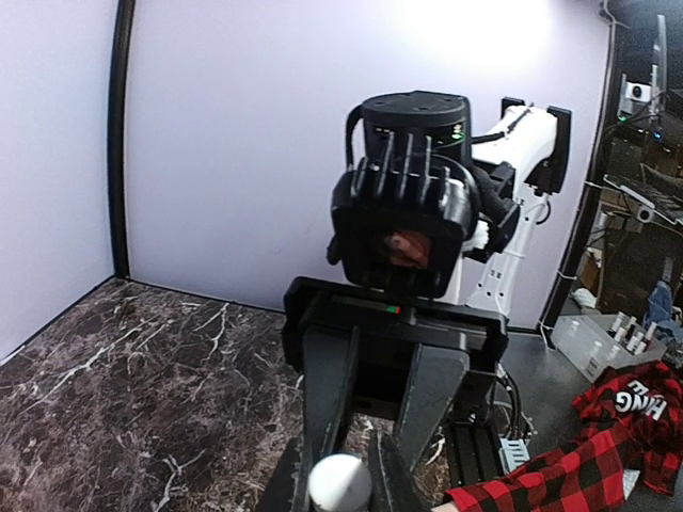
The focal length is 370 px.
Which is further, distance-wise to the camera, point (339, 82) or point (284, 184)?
point (284, 184)

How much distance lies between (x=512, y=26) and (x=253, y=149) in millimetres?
555

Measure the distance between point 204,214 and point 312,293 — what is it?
647 mm

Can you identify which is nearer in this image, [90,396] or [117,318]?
[90,396]

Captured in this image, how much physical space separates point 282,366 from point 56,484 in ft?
1.270

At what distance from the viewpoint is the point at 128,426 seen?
1.303 feet

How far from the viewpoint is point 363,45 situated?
58.2 cm

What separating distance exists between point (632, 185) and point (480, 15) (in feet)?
1.391

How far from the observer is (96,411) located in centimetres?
40.3

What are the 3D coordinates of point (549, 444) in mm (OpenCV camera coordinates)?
(326, 281, 437)

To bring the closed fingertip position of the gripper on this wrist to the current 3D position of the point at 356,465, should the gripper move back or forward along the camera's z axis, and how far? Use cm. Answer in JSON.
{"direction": "back", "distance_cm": 1.9}

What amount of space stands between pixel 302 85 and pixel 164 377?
0.551 metres

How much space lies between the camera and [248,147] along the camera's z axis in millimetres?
680

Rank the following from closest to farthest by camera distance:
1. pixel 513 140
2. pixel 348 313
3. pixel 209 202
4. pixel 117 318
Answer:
pixel 348 313 → pixel 513 140 → pixel 117 318 → pixel 209 202

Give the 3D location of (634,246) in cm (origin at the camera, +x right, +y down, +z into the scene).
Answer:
(121.0, -4.4, 112.4)

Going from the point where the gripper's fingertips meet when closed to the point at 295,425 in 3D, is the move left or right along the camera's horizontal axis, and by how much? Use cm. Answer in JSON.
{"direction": "left", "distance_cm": 5.4}

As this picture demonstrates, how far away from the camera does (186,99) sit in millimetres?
658

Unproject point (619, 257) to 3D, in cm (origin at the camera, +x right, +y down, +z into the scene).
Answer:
(113.3, -0.1, 114.2)

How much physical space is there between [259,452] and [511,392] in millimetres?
404

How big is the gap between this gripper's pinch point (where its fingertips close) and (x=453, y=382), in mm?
53

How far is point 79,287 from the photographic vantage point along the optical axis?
0.666m

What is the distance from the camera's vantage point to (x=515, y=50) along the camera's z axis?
0.542m

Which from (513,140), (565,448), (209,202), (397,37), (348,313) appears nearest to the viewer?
(348,313)

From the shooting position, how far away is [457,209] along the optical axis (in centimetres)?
8.4

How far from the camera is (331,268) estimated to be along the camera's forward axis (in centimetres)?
74.9

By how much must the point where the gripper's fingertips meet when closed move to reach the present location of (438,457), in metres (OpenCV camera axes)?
(0.138, 0.212, 0.334)
